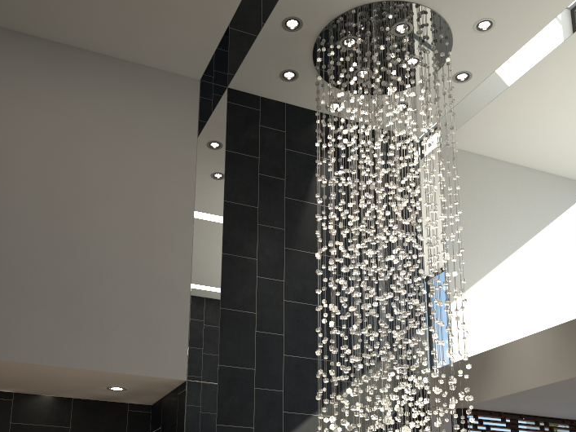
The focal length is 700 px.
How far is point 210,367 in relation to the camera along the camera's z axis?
629cm

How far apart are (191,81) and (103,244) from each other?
81.4 inches

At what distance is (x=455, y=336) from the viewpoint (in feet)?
25.0

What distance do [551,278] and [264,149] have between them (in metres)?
3.81

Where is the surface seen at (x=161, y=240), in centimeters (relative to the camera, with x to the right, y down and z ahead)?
(-118, 23, 662)

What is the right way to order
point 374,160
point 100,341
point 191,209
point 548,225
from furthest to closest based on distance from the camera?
point 548,225 → point 374,160 → point 191,209 → point 100,341

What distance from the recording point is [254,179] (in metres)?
7.34

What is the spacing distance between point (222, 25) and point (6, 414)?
13.8 ft

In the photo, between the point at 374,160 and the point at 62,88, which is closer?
the point at 62,88

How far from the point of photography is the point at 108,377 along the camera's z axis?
608 cm

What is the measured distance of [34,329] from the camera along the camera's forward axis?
227 inches

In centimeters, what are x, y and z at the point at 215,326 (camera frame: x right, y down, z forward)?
(-68, 102, 649)

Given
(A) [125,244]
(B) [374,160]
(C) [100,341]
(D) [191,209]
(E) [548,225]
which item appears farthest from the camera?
(E) [548,225]

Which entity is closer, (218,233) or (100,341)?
(100,341)

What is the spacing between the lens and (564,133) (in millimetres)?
8462

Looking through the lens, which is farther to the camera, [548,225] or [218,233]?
[548,225]

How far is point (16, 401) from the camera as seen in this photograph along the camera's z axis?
6648mm

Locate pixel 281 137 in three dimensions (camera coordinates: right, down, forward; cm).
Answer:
(-8, -80, 770)

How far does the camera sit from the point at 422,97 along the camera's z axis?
645cm

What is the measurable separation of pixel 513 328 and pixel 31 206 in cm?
531

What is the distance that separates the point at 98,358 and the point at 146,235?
1277 mm

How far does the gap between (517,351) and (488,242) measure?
198 cm

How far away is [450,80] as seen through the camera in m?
7.04
